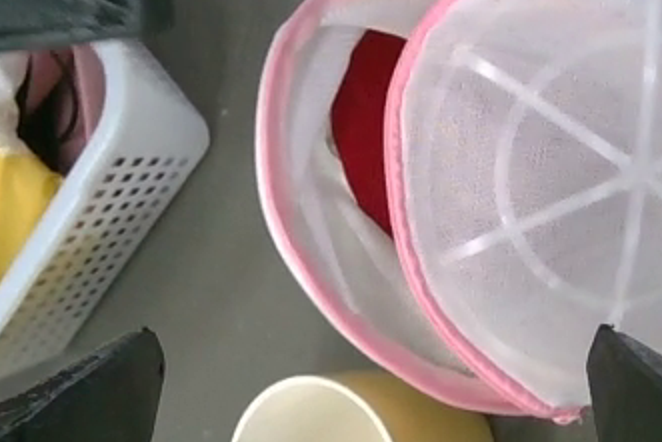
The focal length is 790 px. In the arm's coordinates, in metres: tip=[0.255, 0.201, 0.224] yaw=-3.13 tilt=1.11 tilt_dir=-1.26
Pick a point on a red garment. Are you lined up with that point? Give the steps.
Red garment: at (365, 89)
Where the gripper would land if it went straight down: (640, 357)
Gap right in the picture: about -0.066 m
Gap up in the picture: about 0.093 m
Picture right, in the arm's axes = (cos(yaw), sin(yaw)) = (cos(-3.13), sin(-3.13)) = (-1.000, -0.012)
Picture up, in the arm's axes = (-sin(yaw), cos(yaw)) = (0.012, -1.000)
Move = gap right * picture right + gap up * picture up = -0.066 * (-1.000, -0.012) + 0.093 * (0.012, -1.000) = (0.067, -0.092) m
Target = tip + move = (0.255, 0.201) + (0.067, -0.092) = (0.322, 0.109) m
Distance to move = sqrt(0.067^2 + (-0.092)^2) = 0.114 m
Lined up (within 0.02 m)? 0.114 >= 0.02, so no
